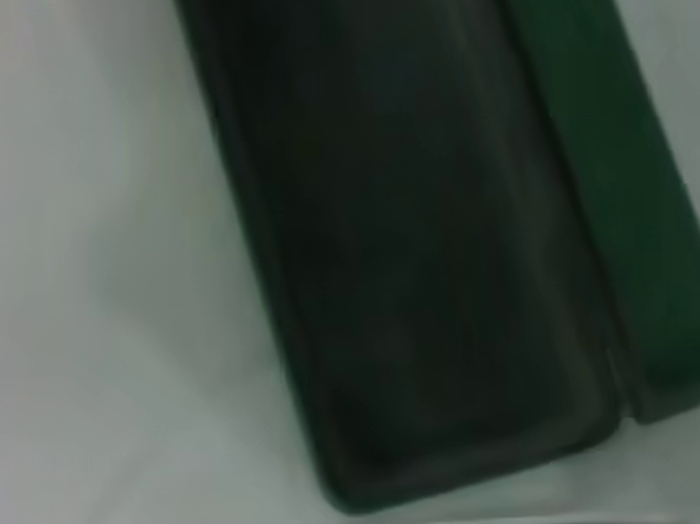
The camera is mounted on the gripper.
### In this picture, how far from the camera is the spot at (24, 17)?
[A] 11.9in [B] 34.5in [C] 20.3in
A

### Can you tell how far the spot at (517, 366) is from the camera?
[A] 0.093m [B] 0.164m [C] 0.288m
C

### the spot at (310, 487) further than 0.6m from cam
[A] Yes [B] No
B

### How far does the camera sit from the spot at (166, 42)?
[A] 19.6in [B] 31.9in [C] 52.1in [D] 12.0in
D

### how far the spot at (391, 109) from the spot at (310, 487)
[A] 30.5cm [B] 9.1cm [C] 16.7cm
B

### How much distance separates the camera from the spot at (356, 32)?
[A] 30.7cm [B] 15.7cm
A

